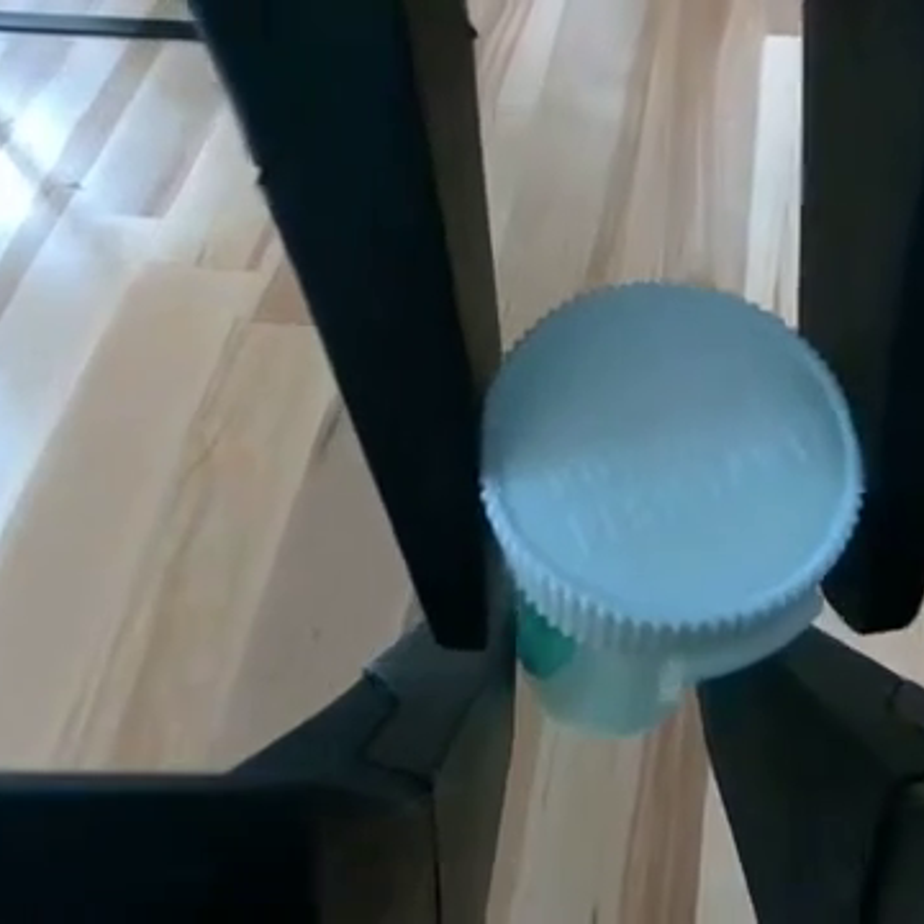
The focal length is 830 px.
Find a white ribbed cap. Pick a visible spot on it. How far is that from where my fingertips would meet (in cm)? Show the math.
Where the fingertips would meet: at (619, 614), depth ~ 11.0 cm
White ribbed cap: at (671, 483), depth ~ 6.1 cm
Ahead = object depth - fingertip depth = 6.1 - 11.0 = -4.9 cm
Right of the fingertips ~ -0.1 cm
Down from the fingertips ~ -1.8 cm
Total distance = sqrt(ahead**2 + right**2 + down**2) = sqrt((-4.9)**2 + (-0.1)**2 + (-1.8)**2) = 5.2 cm
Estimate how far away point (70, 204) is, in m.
0.329
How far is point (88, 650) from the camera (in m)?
0.239
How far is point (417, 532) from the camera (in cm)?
7.0
